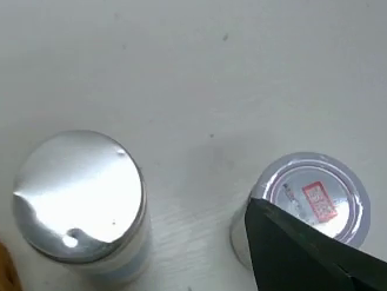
> Does the white-capped blue-labelled bottle at (78,196) stretch wider than 11 centimetres? (Y/N)
N
> How far does the white-capped blue-labelled bottle at (78,196) lie from the point of view of this shot? In cm, please.
20
